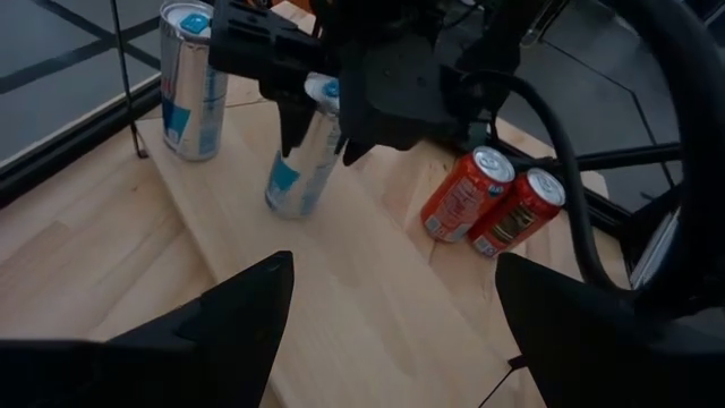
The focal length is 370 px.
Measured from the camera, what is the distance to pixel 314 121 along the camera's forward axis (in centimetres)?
27.2

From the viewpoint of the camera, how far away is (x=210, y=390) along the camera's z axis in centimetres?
6.0

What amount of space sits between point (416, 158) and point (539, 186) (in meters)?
0.20

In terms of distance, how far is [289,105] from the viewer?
245 millimetres

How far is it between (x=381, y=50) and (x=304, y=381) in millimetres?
240

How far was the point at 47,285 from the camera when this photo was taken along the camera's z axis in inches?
11.40

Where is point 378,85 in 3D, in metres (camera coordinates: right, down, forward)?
(0.007, -0.060, 0.181)

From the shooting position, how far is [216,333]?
0.06 metres

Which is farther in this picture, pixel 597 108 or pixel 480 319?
pixel 597 108

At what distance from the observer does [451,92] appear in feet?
0.66

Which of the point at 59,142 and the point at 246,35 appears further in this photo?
the point at 59,142

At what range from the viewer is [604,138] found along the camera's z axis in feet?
9.26

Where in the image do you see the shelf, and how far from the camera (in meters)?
[374, 306], 0.344 meters

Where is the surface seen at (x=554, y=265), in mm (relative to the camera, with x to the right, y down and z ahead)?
(280, 86, 539)

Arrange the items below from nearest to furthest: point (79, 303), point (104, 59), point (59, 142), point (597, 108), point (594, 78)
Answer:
1. point (79, 303)
2. point (59, 142)
3. point (104, 59)
4. point (597, 108)
5. point (594, 78)

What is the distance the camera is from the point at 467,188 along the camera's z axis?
1.352 feet

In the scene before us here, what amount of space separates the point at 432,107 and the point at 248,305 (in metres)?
0.15

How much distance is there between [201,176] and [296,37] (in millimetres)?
201
